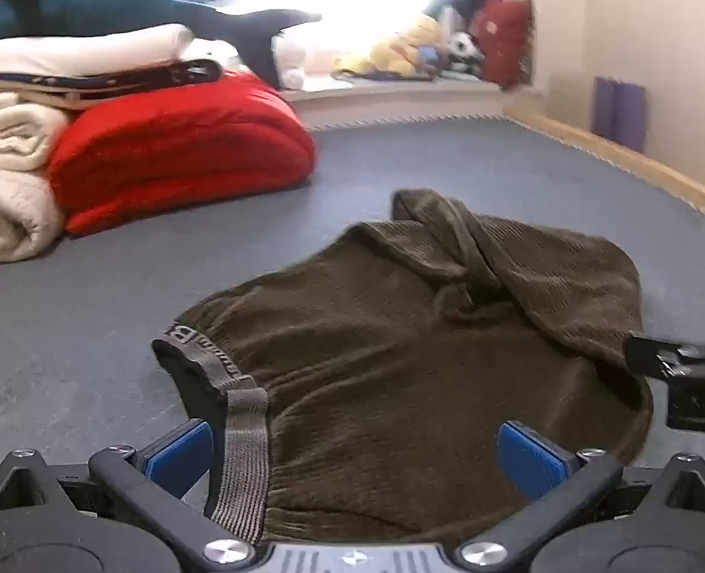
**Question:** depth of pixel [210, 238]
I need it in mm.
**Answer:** Estimated at 690 mm.

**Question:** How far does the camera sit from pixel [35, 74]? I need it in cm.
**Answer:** Roughly 73.0 cm from the viewpoint.

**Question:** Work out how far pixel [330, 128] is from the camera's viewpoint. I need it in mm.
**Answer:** 1250 mm, roughly.

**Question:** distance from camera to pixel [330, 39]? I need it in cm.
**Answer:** It's about 149.5 cm away.

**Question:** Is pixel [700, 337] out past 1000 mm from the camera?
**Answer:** No

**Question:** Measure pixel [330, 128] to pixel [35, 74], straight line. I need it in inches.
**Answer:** Close to 33.0 in.

